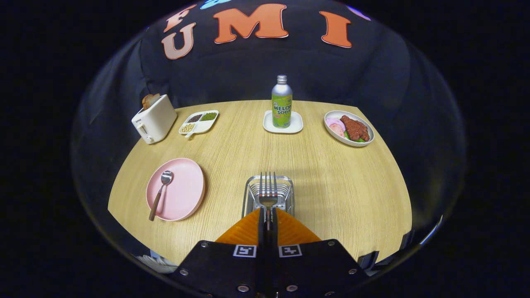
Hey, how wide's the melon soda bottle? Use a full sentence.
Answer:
The melon soda bottle is roughly 0.060m across.
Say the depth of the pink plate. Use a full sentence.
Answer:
The pink plate sits 0.298m from the camera.
